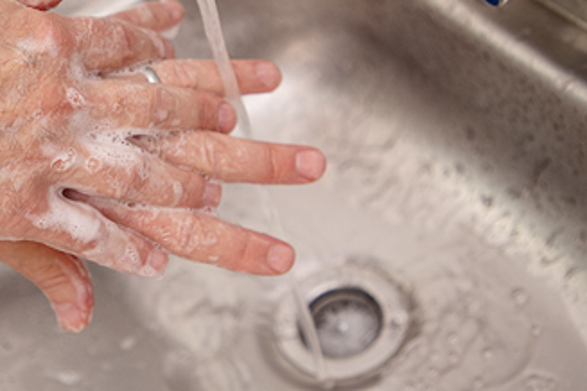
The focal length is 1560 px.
(1) How much distance separates the camera from the drain strainer at (343, 323)?
A) 397 mm
B) 3530 mm
C) 823 mm
D) 1704 mm
Solution: C
(2) How broad is the drain strainer at (343, 323)?
A) 72 mm
B) 109 mm
C) 32 mm
D) 48 mm
Solution: A
